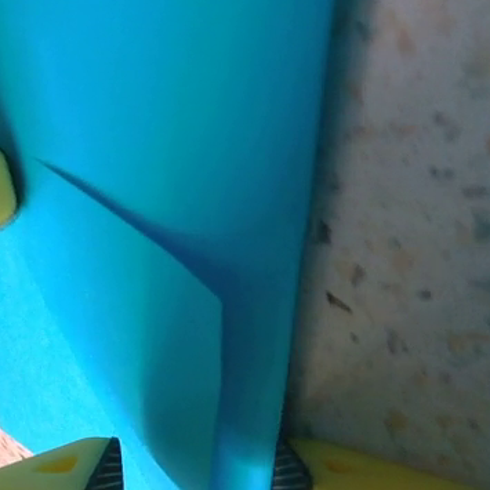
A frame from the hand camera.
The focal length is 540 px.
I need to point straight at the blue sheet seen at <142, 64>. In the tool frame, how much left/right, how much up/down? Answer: left: 8 mm / up: 63 mm
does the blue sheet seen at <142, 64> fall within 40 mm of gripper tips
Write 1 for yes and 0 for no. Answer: 0
